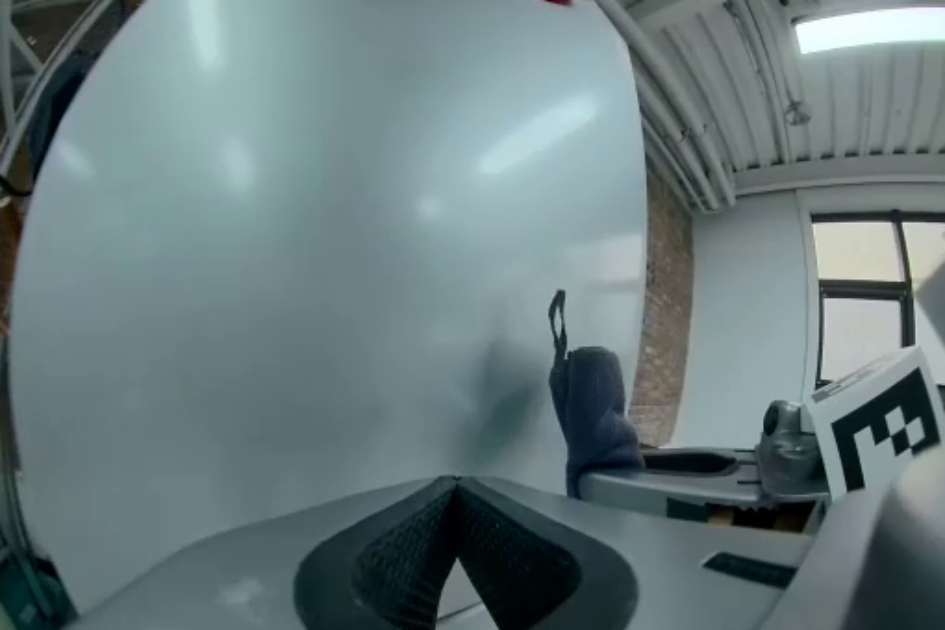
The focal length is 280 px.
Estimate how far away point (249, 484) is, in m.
0.11
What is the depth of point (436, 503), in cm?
9.4
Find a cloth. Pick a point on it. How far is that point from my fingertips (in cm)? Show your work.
Where the fingertips would meet: pixel (471, 470), depth ≈ 11.0 cm
Cloth: pixel (599, 415), depth ≈ 14.4 cm
Forward = object depth - fingertip depth = 14.4 - 11.0 = 3.4 cm
Right of the fingertips ≈ 7.4 cm
Down from the fingertips ≈ -1.2 cm
Total distance = sqrt(forward^2 + right^2 + down^2) = sqrt(3.4^2 + 7.4^2 + (-1.2)^2) = 8.2 cm
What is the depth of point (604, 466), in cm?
14.5
